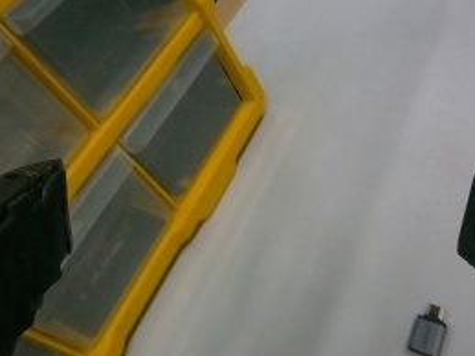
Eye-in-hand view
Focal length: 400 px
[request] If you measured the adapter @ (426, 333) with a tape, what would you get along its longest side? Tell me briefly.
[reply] Tip to tip, the adapter @ (426, 333) measures about 2.6 cm.
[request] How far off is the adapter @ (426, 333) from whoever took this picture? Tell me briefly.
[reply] The adapter @ (426, 333) is at a depth of 20.3 cm.
